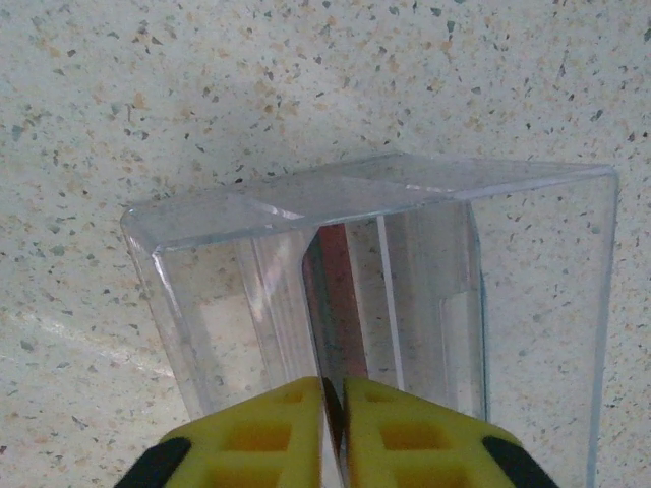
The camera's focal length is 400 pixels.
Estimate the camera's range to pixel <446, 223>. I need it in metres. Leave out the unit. 0.148
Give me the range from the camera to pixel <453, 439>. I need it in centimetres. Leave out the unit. 6.3
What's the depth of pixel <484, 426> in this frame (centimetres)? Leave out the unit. 6.6
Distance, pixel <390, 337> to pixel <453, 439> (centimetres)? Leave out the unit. 9.5
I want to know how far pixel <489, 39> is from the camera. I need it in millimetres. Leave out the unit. 132
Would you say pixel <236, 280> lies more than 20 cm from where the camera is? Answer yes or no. No.
